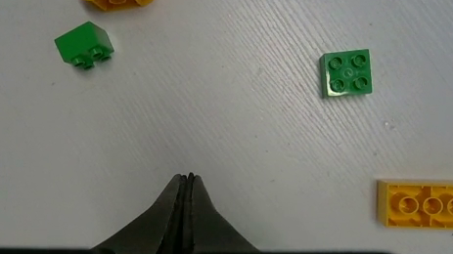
If this photo were placed immediately to the right of another photo, would the green square lego located at (345, 69) be closer to the join than to this photo's outer edge?
Answer: no
In OpenGL-style texture coordinates with v = 0 at the bottom of the image, which has the greater v, the orange-yellow lego located at (409, 203) or the green square lego located at (345, 69)?
Answer: the green square lego
Zoomed in at the top of this image and scrolling down, which of the orange-yellow lego located at (409, 203) or the green square lego located at (345, 69) comes into view first?
Answer: the green square lego
